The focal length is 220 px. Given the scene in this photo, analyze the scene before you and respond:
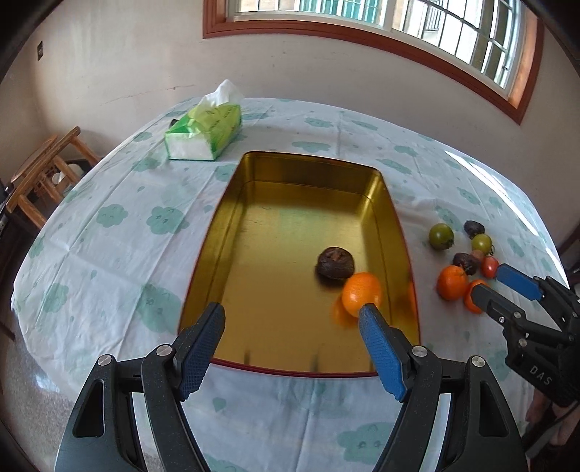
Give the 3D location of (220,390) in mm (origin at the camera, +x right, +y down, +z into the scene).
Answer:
(-57, 117, 147)

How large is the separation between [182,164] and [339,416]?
38.8 cm

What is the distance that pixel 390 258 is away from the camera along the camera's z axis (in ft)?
0.70

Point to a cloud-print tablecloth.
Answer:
[119, 218]

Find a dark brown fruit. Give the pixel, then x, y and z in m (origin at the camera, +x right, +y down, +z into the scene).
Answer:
(335, 262), at (0.041, 0.015, 0.204)

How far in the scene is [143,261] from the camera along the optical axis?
208 mm

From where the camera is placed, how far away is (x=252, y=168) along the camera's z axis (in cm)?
27.1

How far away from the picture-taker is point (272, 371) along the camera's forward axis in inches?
4.78

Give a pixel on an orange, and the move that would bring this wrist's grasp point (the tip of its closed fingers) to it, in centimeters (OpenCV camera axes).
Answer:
(361, 292), offset (5.9, 0.4, 4.7)

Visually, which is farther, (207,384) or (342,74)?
(342,74)

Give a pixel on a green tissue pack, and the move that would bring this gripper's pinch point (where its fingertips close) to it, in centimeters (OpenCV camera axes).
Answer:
(204, 131), offset (-13.1, -20.9, 15.8)

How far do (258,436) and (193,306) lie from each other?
0.384 feet

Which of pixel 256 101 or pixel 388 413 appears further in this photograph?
pixel 256 101

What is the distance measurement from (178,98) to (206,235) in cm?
110.7

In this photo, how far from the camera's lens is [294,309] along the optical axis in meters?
0.20

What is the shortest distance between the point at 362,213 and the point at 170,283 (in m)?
0.24

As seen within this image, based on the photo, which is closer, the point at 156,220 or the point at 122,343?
the point at 122,343

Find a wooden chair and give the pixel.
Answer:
(43, 171)

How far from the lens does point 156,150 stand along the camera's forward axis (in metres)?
0.34

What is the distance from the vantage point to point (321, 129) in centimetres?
41.7

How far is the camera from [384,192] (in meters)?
0.24

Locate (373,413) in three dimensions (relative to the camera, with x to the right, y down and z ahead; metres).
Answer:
(0.071, 0.142, 0.141)

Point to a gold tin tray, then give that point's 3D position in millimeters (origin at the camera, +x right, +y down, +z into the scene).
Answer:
(253, 171), at (-48, -97, 276)
